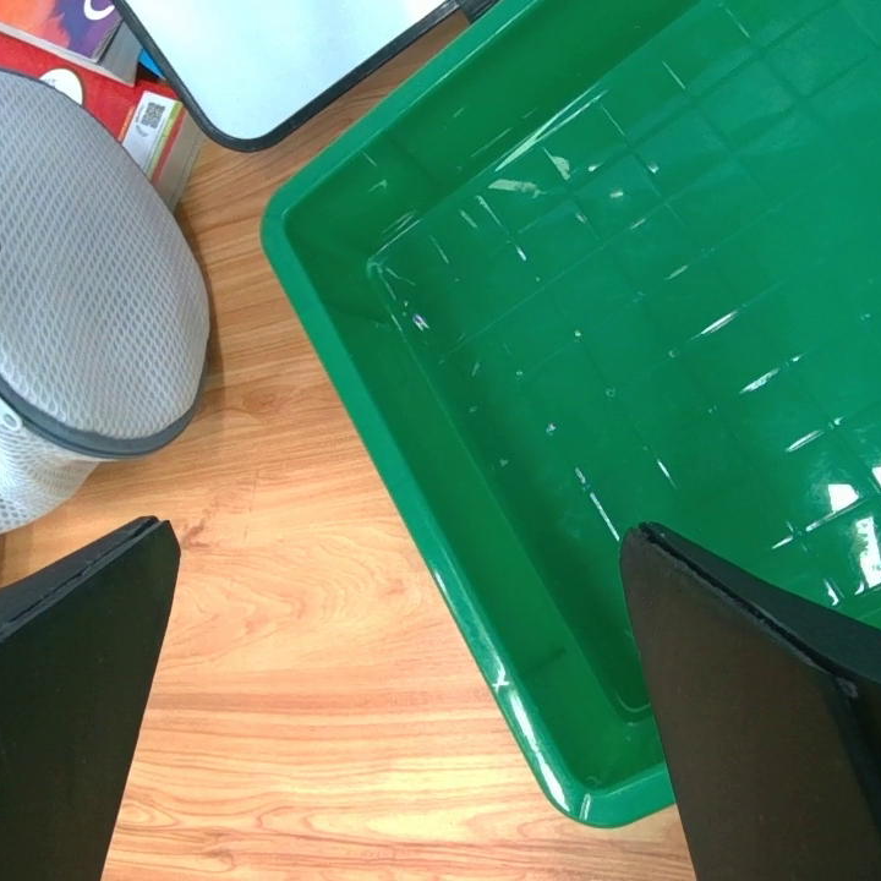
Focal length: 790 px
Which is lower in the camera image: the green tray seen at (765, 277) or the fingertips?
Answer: the fingertips
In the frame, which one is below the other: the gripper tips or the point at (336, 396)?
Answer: the gripper tips
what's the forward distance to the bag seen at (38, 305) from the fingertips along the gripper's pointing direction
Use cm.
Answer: 13.6
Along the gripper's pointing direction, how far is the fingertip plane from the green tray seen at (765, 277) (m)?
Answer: 0.140
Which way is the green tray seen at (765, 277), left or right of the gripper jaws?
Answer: right
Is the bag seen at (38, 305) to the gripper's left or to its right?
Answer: left
